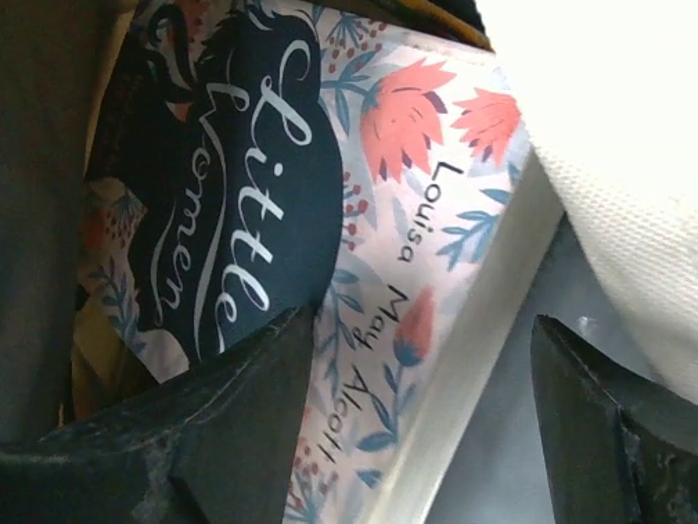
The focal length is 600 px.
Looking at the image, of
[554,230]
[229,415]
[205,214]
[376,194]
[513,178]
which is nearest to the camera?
[229,415]

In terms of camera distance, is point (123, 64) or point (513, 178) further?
point (123, 64)

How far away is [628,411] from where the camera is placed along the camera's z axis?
8.2cm

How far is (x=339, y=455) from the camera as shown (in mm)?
154

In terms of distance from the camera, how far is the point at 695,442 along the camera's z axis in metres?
0.067

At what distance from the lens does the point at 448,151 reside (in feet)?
0.449

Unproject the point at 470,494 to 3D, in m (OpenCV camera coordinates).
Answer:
(0.043, 0.081, 0.205)

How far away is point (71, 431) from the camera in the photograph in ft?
0.272

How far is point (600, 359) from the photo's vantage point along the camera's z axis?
0.349 feet

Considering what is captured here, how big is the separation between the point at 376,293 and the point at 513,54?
6.7 centimetres

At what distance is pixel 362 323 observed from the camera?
0.152 m

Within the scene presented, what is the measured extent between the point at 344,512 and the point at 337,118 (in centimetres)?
10.1

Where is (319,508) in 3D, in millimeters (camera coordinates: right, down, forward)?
(-7, 64, 157)

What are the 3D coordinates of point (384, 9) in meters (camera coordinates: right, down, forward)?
(0.012, -0.084, 0.198)

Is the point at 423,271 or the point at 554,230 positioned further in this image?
the point at 554,230

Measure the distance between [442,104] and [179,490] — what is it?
99 millimetres

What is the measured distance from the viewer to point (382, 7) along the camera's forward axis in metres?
0.199

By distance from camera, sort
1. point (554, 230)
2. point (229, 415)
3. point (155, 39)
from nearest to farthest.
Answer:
point (229, 415), point (554, 230), point (155, 39)

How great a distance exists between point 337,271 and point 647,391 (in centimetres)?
8.6

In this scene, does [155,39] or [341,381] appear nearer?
[341,381]

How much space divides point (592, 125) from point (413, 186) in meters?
0.049

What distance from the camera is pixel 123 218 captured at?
230mm

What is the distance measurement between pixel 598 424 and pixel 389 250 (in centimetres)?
7.1
